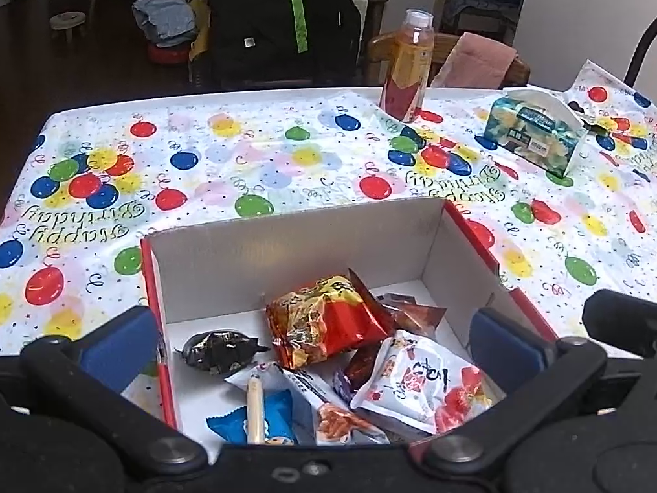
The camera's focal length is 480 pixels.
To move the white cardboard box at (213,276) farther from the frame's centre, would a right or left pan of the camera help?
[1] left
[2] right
[2]
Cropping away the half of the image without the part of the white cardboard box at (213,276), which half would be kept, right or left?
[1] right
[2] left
[2]
